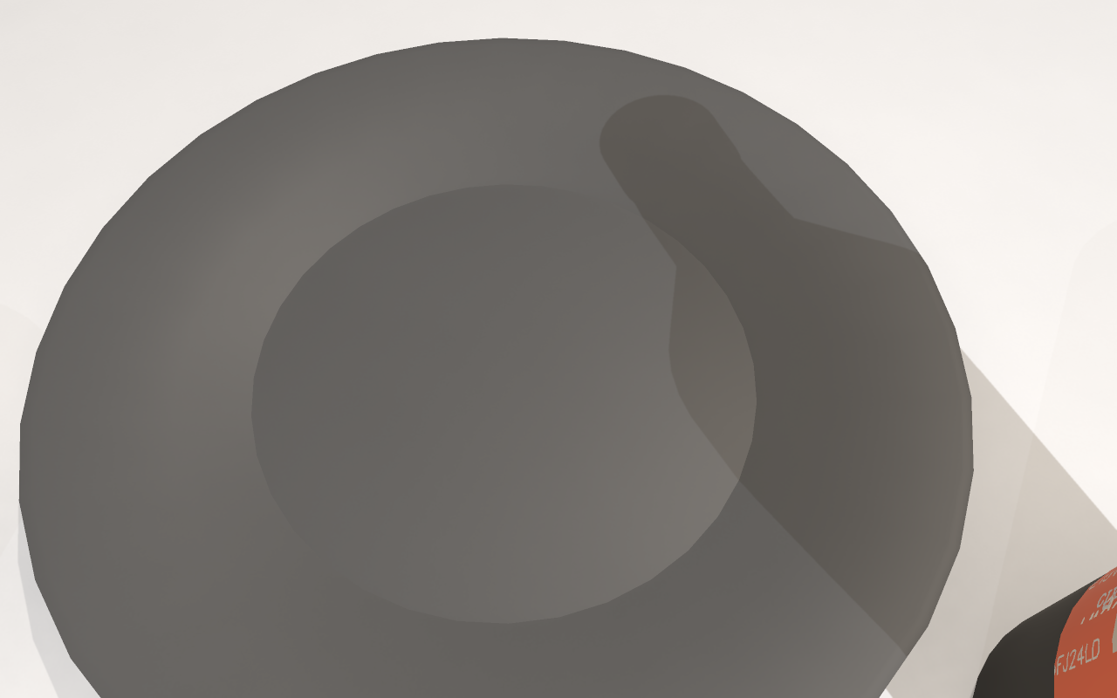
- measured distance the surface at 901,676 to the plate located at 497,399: 5 inches
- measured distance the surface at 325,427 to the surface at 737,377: 5 inches
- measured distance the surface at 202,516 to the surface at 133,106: 7 inches
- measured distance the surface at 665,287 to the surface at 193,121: 7 inches
